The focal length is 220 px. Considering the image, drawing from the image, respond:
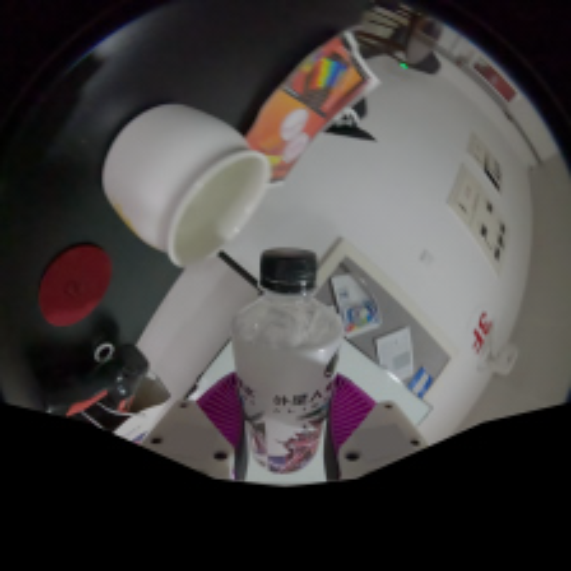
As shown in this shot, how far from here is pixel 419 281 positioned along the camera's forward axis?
1.077m

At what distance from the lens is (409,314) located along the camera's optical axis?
41.35 inches

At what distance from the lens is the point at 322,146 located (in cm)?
107.3

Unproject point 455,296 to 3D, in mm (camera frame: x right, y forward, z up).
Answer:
(1044, 1079, -75)

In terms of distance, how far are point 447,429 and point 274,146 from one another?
2.050m

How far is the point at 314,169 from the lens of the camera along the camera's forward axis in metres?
1.071

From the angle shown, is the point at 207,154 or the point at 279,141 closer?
the point at 207,154

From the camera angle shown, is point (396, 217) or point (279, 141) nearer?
point (279, 141)

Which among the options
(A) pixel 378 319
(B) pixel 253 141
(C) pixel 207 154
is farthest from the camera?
(A) pixel 378 319

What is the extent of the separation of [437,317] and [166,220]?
138.4cm

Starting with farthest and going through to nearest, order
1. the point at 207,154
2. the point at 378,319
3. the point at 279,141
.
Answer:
the point at 378,319, the point at 279,141, the point at 207,154

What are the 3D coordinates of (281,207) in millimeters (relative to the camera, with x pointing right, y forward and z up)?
(-21, 1068, 384)

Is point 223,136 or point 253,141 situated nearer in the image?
point 223,136

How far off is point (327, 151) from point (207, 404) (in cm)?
129.2

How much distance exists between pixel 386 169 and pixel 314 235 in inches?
24.28

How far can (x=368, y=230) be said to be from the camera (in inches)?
42.29

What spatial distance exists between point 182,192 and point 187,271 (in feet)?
3.503

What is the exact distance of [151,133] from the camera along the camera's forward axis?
78 millimetres

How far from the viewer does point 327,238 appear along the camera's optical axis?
1072 mm

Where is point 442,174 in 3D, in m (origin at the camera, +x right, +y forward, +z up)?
(1.059, 1.080, 0.746)

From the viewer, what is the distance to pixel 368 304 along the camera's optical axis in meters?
1.050

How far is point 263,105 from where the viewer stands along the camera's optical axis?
16.4cm

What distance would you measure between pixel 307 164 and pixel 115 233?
3.724ft
